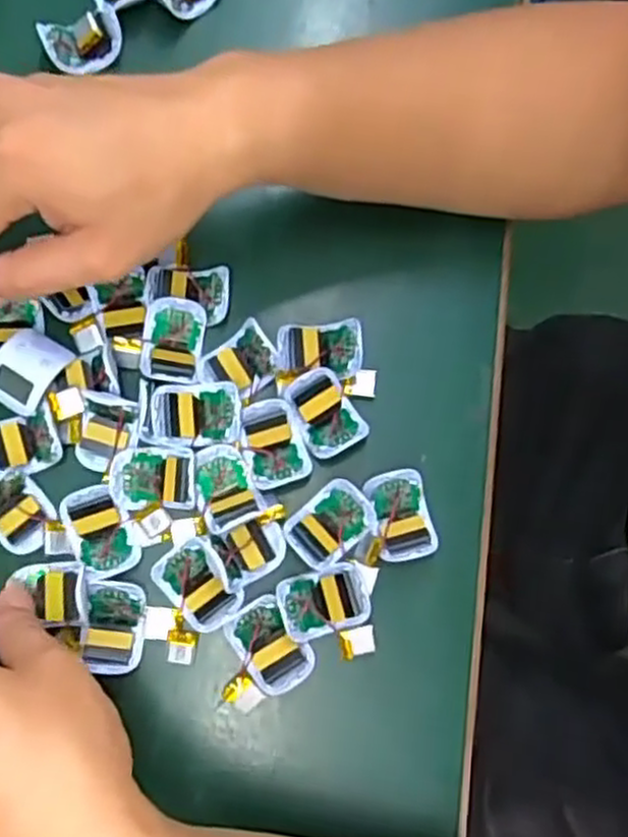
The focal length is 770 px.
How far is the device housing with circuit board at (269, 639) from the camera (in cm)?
36.1
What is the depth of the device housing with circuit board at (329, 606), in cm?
36.4
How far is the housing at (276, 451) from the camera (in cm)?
37.9
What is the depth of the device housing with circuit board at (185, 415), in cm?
37.6
